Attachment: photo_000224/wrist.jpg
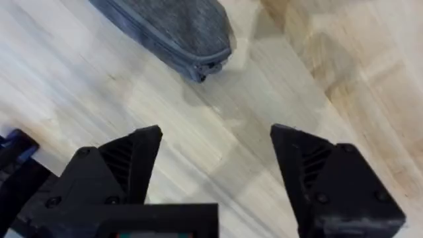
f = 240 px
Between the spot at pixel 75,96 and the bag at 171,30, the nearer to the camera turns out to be the bag at 171,30.
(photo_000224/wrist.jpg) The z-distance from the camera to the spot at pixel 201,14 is 9.5 in.
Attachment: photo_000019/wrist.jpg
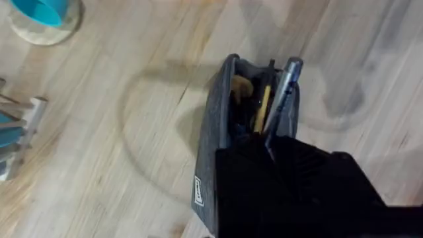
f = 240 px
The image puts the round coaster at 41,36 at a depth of 13.5 in.
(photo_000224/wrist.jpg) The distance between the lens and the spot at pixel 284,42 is 11.5 in.
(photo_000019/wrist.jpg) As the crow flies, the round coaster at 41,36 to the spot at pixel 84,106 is 4.5 in.
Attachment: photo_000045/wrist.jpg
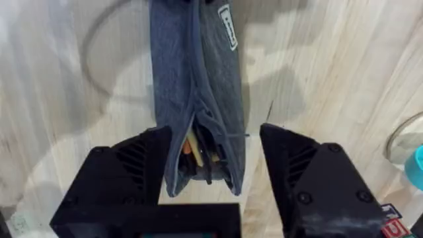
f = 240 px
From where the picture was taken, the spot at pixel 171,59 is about 8.3 in away.
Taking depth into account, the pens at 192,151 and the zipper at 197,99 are 4.1 in apart.
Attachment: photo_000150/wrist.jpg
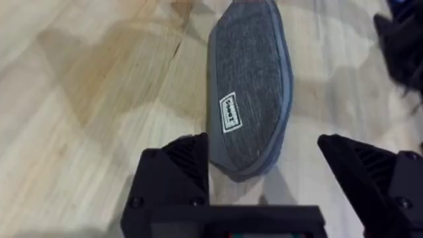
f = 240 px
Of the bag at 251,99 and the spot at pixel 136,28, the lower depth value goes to the bag at 251,99.
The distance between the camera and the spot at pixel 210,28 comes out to 13.8 in.
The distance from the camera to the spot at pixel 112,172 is 8.3 in.
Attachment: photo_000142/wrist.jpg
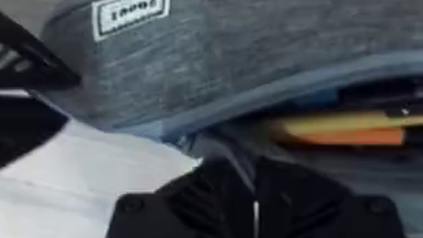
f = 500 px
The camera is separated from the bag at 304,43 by 8.0 in.
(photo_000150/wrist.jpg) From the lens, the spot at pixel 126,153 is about 8.8 in away.
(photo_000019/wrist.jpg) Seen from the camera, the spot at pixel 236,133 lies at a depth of 12.8 in.
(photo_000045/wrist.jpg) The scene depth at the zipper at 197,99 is 7.7 in.
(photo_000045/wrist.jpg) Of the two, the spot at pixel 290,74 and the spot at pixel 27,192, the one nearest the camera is the spot at pixel 290,74.
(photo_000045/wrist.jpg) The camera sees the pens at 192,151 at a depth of 11.1 in.
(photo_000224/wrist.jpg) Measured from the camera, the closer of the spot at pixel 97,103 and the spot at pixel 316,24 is the spot at pixel 316,24.
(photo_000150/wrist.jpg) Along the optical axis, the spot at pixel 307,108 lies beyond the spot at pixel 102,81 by 3.3 in.
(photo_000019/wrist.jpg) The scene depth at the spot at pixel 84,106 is 14.0 in.
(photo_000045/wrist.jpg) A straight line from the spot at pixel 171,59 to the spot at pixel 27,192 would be 12.9 in long.
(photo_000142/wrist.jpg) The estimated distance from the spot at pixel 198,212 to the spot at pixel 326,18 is 3.9 in.
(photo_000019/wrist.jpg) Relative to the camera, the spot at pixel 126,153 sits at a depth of 14.1 in.
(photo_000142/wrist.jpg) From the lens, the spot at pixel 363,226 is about 6.1 in away.
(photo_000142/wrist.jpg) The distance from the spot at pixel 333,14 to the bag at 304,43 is 0.8 in.
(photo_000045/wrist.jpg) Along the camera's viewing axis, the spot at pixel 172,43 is 8.1 in out.
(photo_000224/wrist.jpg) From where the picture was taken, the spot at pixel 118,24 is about 9.9 in away.
